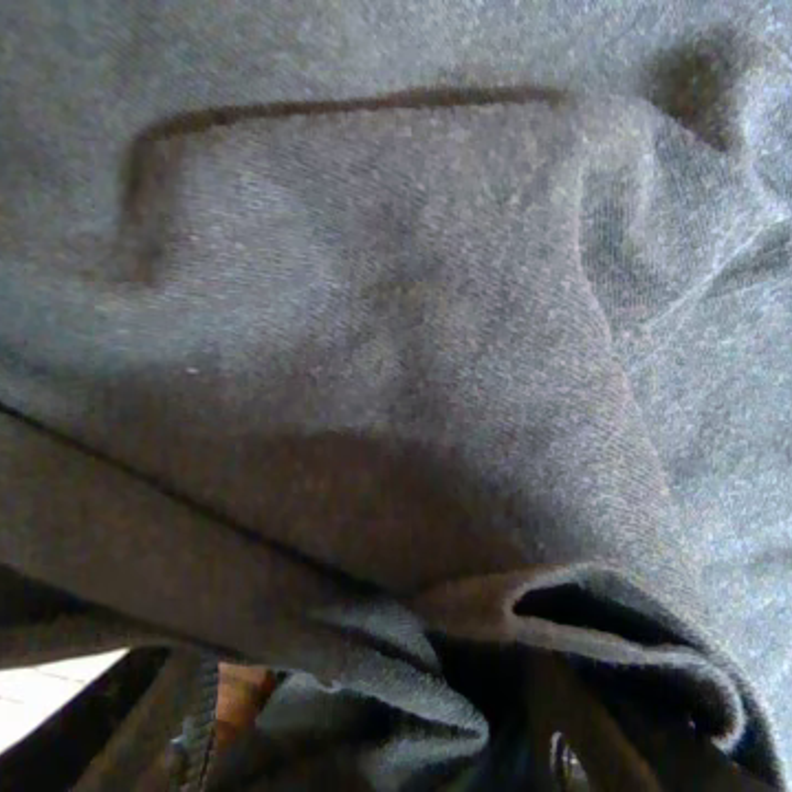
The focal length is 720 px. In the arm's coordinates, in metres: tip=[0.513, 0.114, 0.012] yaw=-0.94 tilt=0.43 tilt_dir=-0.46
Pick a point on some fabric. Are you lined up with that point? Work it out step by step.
Fabric: at (355, 344)
Where the gripper would land: (370, 651)
Gap right in the picture: about 0.003 m
Gap up in the picture: about 0.038 m
Picture right, in the arm's axes = (cos(yaw), sin(yaw)) = (cos(-0.94), sin(-0.94)) = (0.590, -0.808)
Picture up, in the arm's axes = (-sin(yaw), cos(yaw)) = (0.808, 0.590)
Move = gap right * picture right + gap up * picture up = 0.003 * (0.590, -0.808) + 0.038 * (0.808, 0.590) = (0.032, 0.020) m
Target = tip + move = (0.513, 0.114) + (0.032, 0.020) = (0.545, 0.134) m
Length of the move = sqrt(0.032^2 + 0.020^2) = 0.038 m
Lined up (within 0.02 m)? 0.038 >= 0.02, so no
